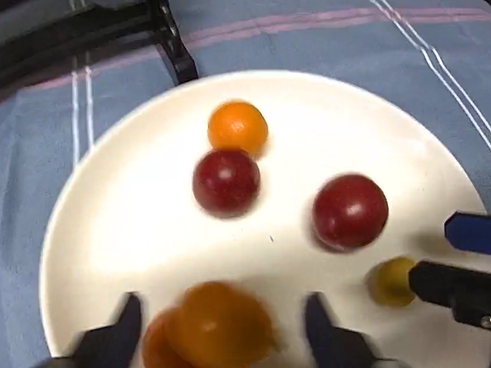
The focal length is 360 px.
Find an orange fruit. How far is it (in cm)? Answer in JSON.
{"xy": [236, 126], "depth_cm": 21.0}
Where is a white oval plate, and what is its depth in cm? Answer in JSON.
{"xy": [128, 227], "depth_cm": 20.8}
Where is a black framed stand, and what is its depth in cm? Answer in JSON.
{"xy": [89, 30], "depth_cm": 26.6}
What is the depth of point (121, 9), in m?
0.263
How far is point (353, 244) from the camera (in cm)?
17.9
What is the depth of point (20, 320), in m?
0.186
